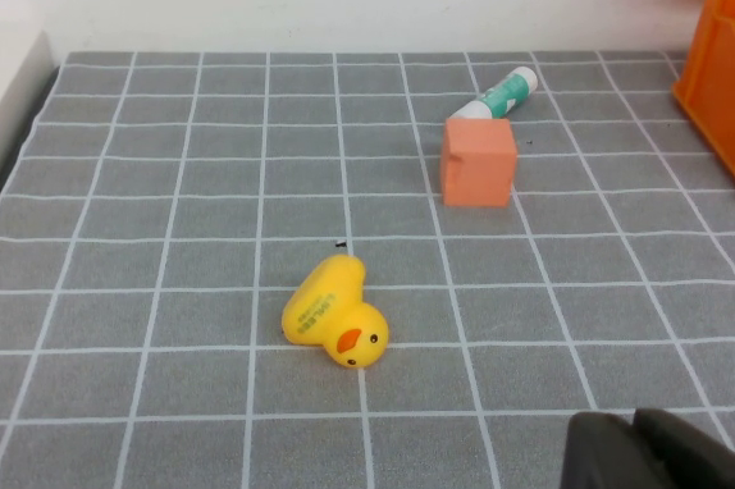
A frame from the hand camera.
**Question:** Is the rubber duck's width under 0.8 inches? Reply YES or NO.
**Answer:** NO

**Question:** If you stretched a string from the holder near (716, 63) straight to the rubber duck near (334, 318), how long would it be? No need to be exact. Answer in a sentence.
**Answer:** It's about 13 inches.

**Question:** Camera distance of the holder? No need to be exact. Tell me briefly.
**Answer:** Maybe 19 inches.

